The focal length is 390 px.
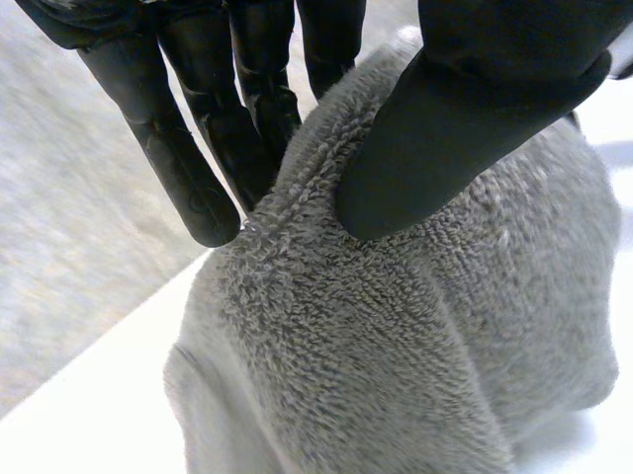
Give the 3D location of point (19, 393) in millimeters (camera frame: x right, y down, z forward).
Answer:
(-458, 236, 591)

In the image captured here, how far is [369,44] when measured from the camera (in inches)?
40.00

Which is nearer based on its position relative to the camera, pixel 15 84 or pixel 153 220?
pixel 15 84

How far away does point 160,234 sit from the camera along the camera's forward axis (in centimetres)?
71.2

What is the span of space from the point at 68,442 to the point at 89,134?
455 millimetres

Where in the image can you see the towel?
(396, 327)

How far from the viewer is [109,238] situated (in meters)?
0.658

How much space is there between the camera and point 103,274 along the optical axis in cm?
65.5

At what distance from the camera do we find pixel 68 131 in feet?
2.006

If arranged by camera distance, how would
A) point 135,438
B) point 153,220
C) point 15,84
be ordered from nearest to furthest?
point 135,438
point 15,84
point 153,220

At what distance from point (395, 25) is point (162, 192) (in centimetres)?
79.9

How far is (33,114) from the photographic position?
581 mm

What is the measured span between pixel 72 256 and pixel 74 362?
173 mm

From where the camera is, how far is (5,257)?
57.1 centimetres

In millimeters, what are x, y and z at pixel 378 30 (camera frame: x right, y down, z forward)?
(163, -565, 1035)

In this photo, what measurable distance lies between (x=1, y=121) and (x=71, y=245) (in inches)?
7.93

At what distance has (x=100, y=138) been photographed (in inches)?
25.20

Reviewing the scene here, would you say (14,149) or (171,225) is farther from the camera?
(171,225)
